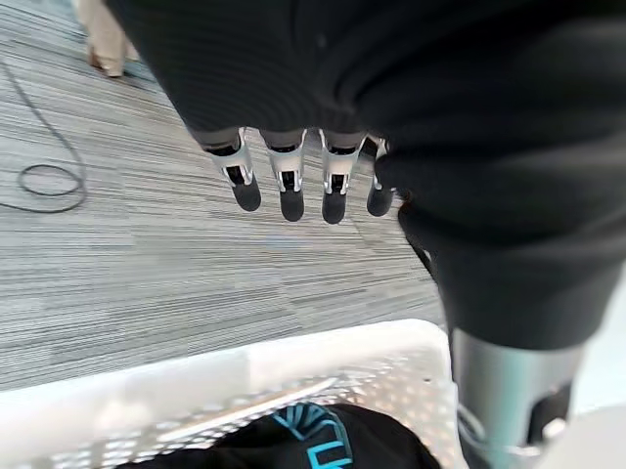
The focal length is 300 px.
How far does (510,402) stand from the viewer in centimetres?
7.2

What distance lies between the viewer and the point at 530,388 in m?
0.069

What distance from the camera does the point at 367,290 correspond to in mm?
1012

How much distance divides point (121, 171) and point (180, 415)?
0.758 meters

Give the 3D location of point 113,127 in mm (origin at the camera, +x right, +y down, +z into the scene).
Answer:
(-528, -320, 788)

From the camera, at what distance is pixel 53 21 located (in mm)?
852

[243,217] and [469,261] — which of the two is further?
[243,217]

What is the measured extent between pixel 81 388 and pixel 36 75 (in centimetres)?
98.1

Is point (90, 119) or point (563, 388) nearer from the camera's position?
point (563, 388)

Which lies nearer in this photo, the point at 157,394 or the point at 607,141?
the point at 607,141

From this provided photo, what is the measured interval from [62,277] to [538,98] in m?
0.718

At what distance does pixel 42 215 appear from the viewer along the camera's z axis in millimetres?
591

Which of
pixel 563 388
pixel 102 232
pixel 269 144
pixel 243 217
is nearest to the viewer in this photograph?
pixel 563 388

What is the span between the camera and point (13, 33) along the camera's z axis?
76.4 cm

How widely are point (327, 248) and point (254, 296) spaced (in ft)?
1.083

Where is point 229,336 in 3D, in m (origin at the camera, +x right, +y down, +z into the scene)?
(-0.198, 0.186, 0.671)

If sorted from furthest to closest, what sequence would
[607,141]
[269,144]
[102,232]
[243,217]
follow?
[243,217]
[102,232]
[269,144]
[607,141]

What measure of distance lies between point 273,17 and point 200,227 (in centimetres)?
77.9

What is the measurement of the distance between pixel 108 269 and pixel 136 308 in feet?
0.319

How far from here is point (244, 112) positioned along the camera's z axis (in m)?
0.076

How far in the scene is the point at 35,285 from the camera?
526 millimetres

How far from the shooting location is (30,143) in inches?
25.75

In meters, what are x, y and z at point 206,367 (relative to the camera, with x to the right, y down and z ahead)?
(-0.061, 0.062, 0.165)
